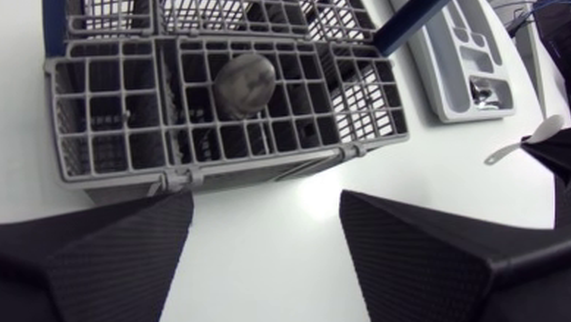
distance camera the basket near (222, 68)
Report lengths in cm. The camera is 16.4 cm from the basket near (222, 68).
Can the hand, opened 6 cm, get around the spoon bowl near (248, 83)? yep
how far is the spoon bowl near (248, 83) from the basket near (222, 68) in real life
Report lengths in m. Somewhere around 0.019 m.
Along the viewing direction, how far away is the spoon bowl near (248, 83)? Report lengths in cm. The depth is 15.5 cm.
